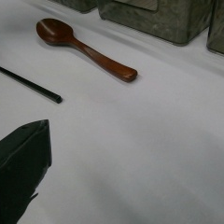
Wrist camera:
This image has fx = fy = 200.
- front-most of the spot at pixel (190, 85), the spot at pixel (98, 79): The spot at pixel (190, 85).
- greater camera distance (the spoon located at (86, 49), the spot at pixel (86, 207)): The spoon located at (86, 49).
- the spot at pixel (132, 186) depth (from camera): 13.1 cm.
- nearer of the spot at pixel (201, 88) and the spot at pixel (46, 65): The spot at pixel (201, 88).
